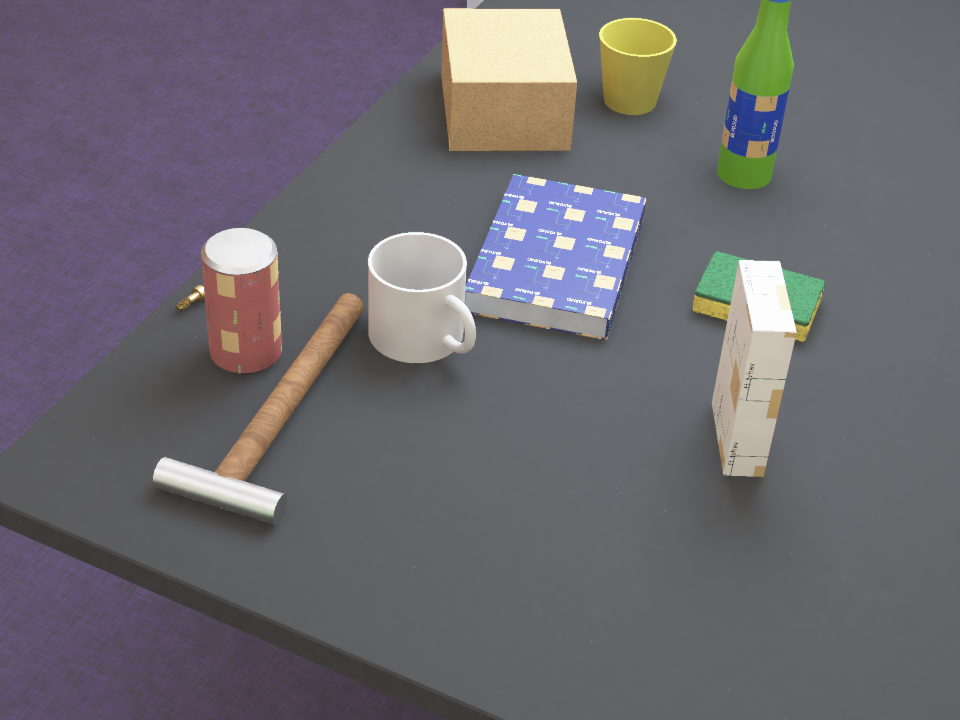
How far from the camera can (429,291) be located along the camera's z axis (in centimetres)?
139.7

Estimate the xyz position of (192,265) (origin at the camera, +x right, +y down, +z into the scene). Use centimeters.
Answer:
(-48.4, -15.9, 264.0)

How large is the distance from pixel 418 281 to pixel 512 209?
156 mm

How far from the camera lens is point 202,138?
293.4 cm

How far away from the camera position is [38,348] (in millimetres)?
2463

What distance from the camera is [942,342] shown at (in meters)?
1.507

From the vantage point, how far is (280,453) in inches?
53.24

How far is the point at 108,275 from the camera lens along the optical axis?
102.75 inches

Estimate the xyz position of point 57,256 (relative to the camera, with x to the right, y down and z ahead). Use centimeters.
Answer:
(-71.2, -17.5, 264.3)

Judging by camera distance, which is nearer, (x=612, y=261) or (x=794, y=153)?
(x=612, y=261)

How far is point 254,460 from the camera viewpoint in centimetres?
132.1

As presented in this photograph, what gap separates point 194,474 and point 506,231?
0.441 metres

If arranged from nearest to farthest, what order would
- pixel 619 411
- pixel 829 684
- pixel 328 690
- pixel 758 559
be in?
pixel 829 684 < pixel 758 559 < pixel 619 411 < pixel 328 690

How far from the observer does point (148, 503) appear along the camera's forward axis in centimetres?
130.1

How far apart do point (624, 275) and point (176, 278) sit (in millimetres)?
1252

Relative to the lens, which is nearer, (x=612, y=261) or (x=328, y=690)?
(x=612, y=261)

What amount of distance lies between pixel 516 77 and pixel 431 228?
0.200 meters

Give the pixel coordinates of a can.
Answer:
[242,300]

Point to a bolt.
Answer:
(191, 298)
